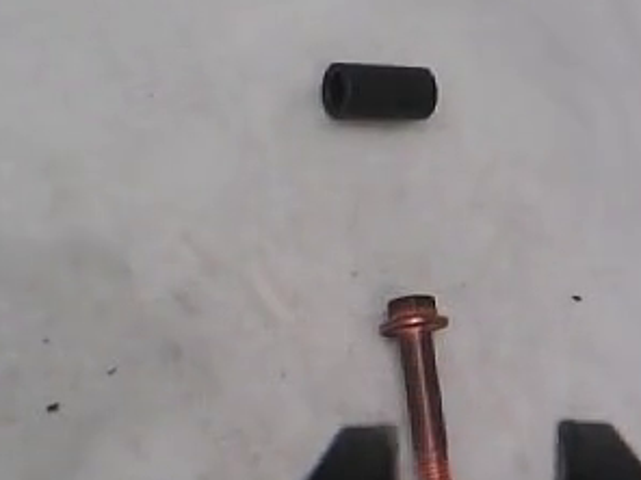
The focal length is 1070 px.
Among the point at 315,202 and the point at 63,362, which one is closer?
the point at 63,362

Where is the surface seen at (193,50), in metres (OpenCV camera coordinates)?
(-0.038, -0.058, 0.332)

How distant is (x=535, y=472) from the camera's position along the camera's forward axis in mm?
324

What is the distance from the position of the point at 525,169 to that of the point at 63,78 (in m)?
0.16

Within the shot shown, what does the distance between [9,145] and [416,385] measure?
12.9 centimetres

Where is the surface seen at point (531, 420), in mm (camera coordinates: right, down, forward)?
(66, 57, 331)

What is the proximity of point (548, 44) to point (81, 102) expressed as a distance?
183mm

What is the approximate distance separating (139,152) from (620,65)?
0.673 ft

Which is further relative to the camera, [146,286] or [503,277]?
[503,277]

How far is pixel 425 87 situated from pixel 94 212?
114mm

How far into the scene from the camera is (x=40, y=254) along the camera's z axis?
287mm

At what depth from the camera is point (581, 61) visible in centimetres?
40.7

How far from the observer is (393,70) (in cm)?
34.3

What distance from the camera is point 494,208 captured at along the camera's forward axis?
1.178 ft

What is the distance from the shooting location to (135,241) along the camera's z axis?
11.80 inches

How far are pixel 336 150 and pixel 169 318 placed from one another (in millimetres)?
81

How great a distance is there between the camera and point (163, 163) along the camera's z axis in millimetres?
313

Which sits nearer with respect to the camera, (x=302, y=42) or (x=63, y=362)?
(x=63, y=362)

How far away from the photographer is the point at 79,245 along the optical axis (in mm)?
293

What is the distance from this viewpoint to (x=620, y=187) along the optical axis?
0.39 meters

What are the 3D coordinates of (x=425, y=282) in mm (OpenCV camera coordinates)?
(33, 13, 335)
